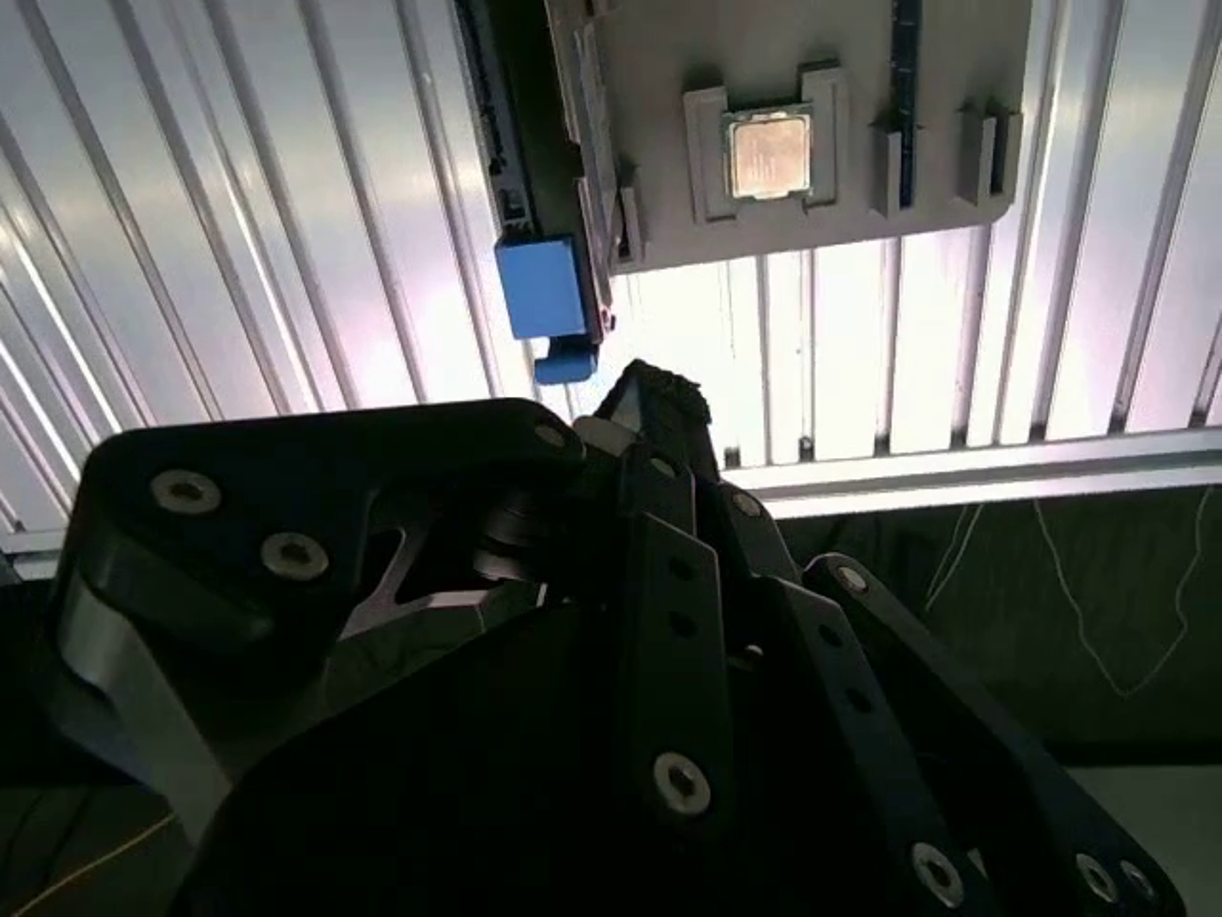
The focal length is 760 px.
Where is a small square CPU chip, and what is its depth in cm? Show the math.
Location: (770, 138)
Opposite edges: (767, 109), (774, 197)
Size in pixels = sqrt((774 - 767)**2 + (197 - 109)**2) = 88 px
Real size ~ 3.5 cm
Distance = focal length * real size / size in pixels = 760 * 3.5 / 88 = 30.2 cm
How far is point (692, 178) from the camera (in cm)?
32.3
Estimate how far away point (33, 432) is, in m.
0.43
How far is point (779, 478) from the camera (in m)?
0.42
